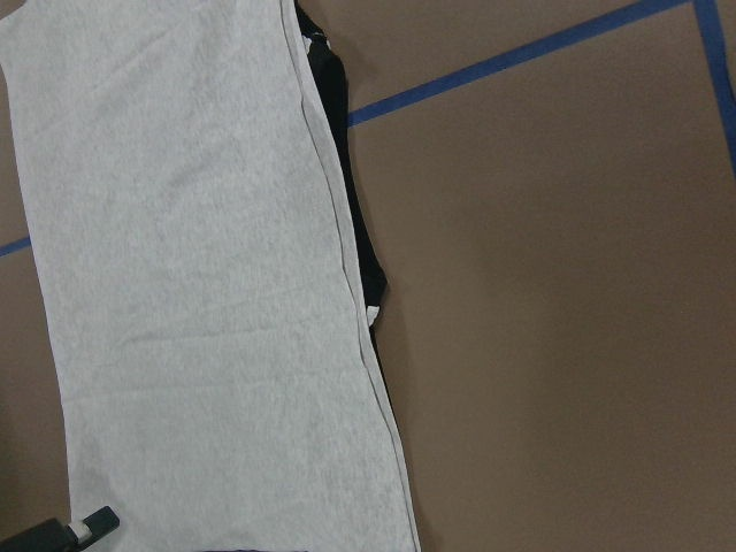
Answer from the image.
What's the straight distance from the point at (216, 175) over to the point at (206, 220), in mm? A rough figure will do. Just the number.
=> 38
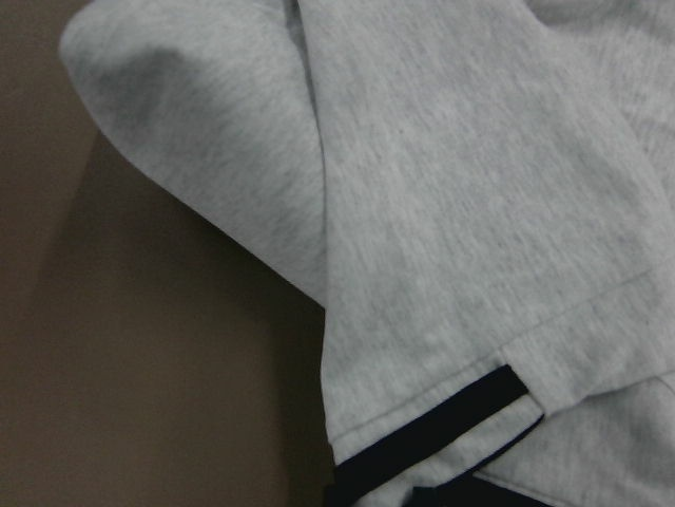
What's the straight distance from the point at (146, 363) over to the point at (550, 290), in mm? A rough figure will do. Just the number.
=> 153
